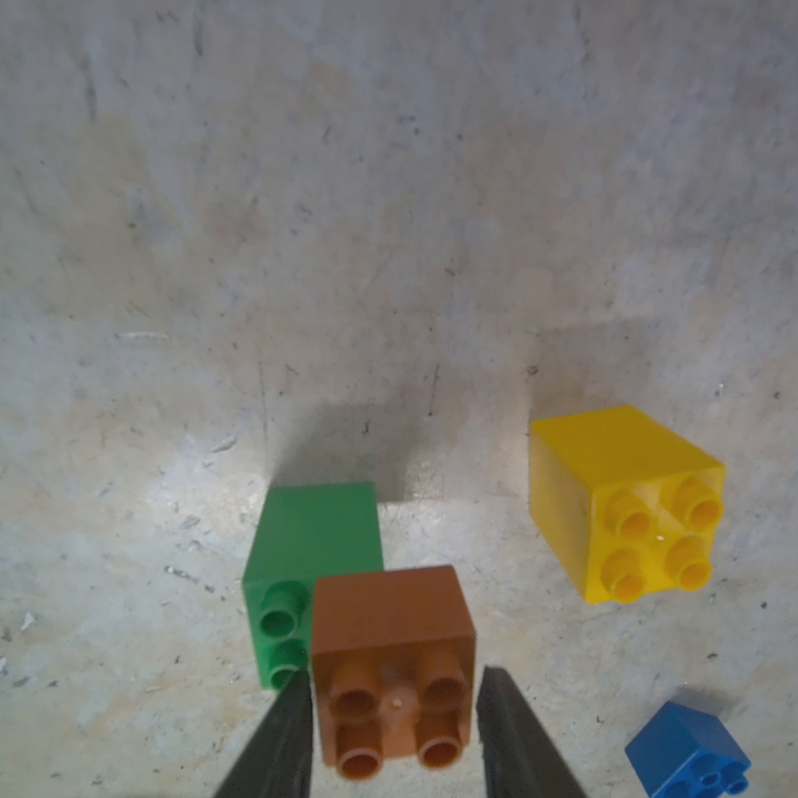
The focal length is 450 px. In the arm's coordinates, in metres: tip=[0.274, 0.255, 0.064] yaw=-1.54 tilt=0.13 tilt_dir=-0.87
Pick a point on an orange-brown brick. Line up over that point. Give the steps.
Orange-brown brick: at (391, 621)
Where the gripper would land: (406, 679)
Error right in the picture ≈ -0.004 m
Error up in the picture ≈ 0.016 m
Picture right, in the arm's axes = (cos(yaw), sin(yaw)) = (cos(-1.54), sin(-1.54)) = (0.031, -1.000)
Picture up, in the arm's axes = (-sin(yaw), cos(yaw)) = (1.000, 0.031)
Move = error right × picture right + error up × picture up = -0.004 × (0.031, -1.000) + 0.016 × (1.000, 0.031) = (0.016, 0.004) m
New position = tip + move = (0.274, 0.255) + (0.016, 0.004) = (0.290, 0.259) m
Length of the move = √(0.016² + 0.004²) = 0.016 m
Lined up before moving (within 0.02 m)? 0.016 < 0.02, so yes
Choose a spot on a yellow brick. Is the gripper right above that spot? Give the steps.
Yellow brick: at (602, 483)
Where the gripper would land: (406, 679)
Error right in the picture ≈ 0.046 m
Error up in the picture ≈ 0.033 m
Picture right, in the arm's axes = (cos(yaw), sin(yaw)) = (cos(-1.54), sin(-1.54)) = (0.031, -1.000)
Picture up, in the arm's axes = (-sin(yaw), cos(yaw)) = (1.000, 0.031)
Move = error right × picture right + error up × picture up = 0.046 × (0.031, -1.000) + 0.033 × (1.000, 0.031) = (0.034, -0.045) m
New position = tip + move = (0.274, 0.255) + (0.034, -0.045) = (0.308, 0.210) m
Length of the move = √(0.034² + (-0.045)²) = 0.056 m
Lined up (within 0.02 m)? 0.056 ≥ 0.02, so no
